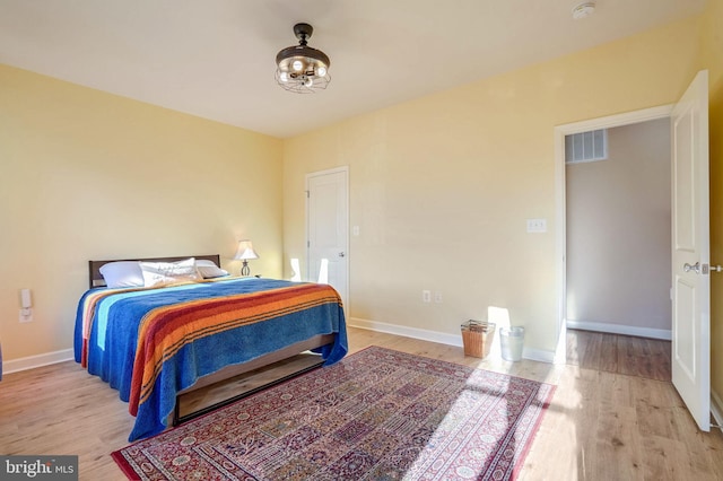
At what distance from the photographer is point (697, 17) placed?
8.06 feet

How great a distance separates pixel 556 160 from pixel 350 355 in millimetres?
2575

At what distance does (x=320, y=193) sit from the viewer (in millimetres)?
4875

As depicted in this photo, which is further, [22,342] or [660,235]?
[660,235]

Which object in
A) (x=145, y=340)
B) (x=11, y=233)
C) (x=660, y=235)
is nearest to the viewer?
(x=145, y=340)

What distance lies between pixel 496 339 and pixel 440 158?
6.33ft

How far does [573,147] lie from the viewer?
420 centimetres

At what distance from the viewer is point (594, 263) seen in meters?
4.15

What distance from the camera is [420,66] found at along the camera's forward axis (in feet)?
10.2

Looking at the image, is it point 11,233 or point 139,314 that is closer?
point 139,314

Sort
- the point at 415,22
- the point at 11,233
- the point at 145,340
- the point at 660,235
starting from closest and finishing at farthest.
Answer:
the point at 145,340 < the point at 415,22 < the point at 11,233 < the point at 660,235

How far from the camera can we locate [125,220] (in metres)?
3.69

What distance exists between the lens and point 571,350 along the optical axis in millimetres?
3426

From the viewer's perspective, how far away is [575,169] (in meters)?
4.26

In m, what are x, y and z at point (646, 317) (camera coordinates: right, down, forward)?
(3.16, 0.86, 3.83)

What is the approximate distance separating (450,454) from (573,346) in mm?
2489

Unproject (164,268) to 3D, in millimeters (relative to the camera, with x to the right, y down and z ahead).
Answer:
(-1991, 280, 3498)

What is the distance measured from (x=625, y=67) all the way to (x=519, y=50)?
0.82 metres

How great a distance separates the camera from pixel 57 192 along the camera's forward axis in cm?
325

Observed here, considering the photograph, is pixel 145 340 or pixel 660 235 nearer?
pixel 145 340

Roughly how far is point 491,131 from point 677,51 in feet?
4.53

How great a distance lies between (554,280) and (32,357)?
4.70m

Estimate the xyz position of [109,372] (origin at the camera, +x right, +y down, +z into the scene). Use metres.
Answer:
(-1.84, 0.96, 2.53)
